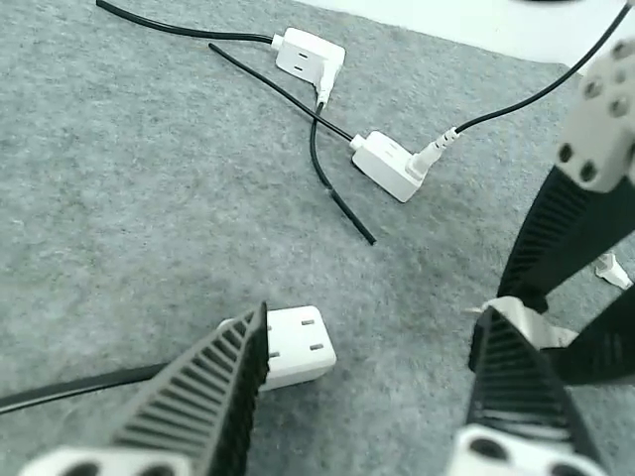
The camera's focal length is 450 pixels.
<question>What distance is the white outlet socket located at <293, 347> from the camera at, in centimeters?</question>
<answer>approximately 19.0 centimeters</answer>
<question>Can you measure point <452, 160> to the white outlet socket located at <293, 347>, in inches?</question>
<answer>approximately 9.8 inches</answer>
